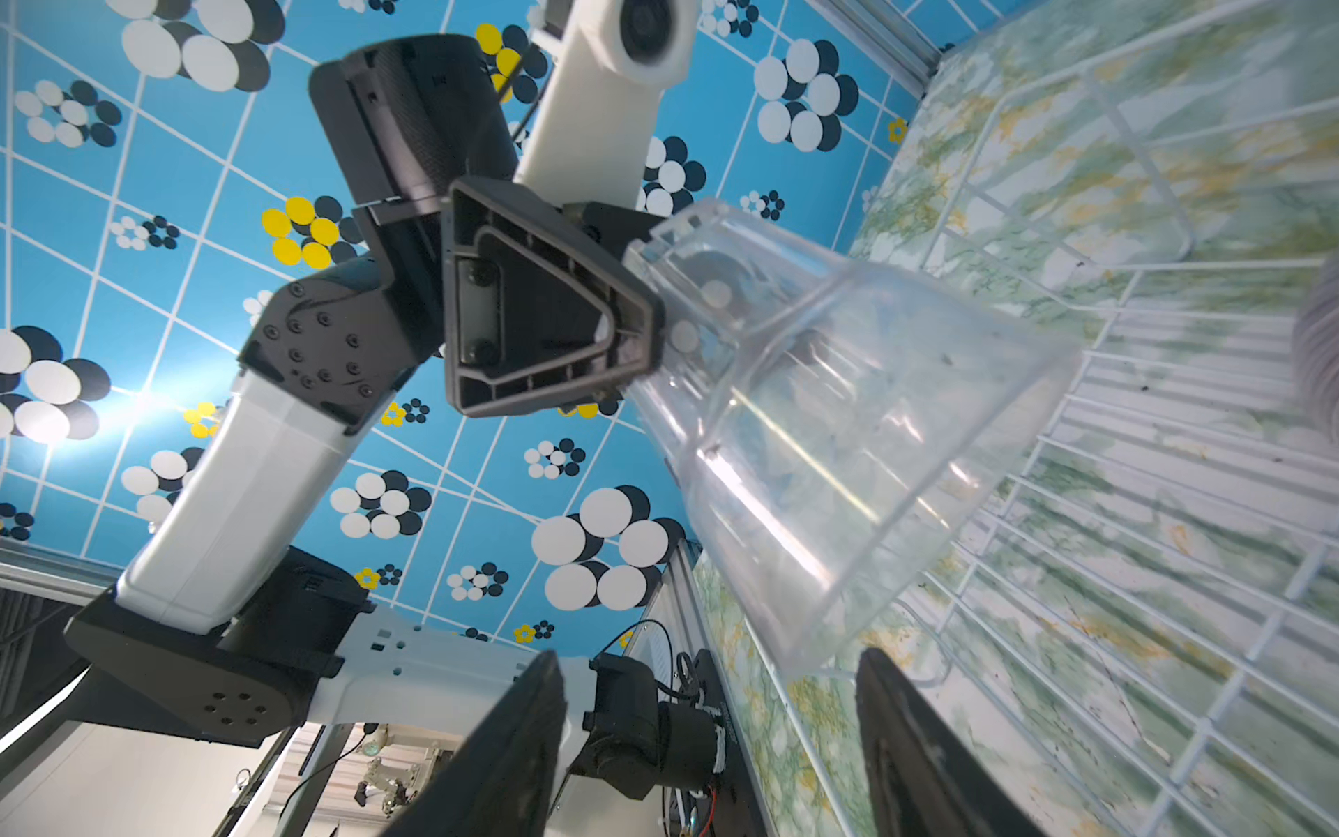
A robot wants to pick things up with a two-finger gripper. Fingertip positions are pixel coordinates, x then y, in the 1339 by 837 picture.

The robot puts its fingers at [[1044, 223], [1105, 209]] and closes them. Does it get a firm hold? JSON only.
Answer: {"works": false, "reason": "misses"}

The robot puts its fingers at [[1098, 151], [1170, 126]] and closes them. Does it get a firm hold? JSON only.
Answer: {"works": true}

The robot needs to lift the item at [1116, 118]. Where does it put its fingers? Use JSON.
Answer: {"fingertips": [[1112, 167], [1168, 130]]}

